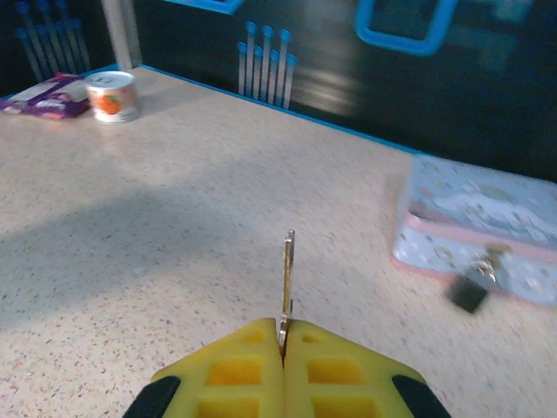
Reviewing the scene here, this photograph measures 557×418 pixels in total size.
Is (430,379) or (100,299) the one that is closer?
(430,379)

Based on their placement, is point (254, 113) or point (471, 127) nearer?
point (471, 127)

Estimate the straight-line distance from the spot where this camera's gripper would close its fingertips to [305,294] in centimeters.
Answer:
25.2

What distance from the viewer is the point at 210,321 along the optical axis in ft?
1.01

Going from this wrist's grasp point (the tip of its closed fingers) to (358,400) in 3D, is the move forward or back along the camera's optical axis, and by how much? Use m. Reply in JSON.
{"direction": "back", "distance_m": 0.034}

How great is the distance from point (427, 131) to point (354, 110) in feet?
0.43

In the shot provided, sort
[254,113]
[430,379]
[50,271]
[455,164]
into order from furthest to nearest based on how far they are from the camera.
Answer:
[254,113] → [455,164] → [50,271] → [430,379]

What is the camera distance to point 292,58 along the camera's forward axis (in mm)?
629

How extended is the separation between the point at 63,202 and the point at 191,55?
471 mm

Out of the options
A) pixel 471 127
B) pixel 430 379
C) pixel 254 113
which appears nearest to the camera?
pixel 430 379

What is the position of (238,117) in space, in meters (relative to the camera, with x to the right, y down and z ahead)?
(-0.074, -0.172, 0.619)

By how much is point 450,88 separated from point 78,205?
554mm

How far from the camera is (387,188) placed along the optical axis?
1.595ft

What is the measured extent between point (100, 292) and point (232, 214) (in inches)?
6.55

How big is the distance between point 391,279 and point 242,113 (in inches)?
16.40

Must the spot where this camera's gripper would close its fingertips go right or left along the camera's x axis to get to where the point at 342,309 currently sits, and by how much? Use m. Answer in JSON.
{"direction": "right", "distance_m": 0.059}

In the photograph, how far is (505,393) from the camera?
0.918 ft

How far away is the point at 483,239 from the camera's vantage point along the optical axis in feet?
1.05

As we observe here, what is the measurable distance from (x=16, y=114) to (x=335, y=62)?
1.815 ft

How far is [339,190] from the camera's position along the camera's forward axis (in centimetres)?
47.4

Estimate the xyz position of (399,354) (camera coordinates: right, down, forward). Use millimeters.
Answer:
(105, 126, 299)

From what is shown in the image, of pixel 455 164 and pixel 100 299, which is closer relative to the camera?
pixel 100 299

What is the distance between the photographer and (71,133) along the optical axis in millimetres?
536

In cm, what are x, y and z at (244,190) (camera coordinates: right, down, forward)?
(-4.8, -3.0, 45.8)

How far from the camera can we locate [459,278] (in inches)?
13.34

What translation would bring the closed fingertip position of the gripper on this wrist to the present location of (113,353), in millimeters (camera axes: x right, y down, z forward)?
(-139, 82, 187)

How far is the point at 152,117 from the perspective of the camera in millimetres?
597
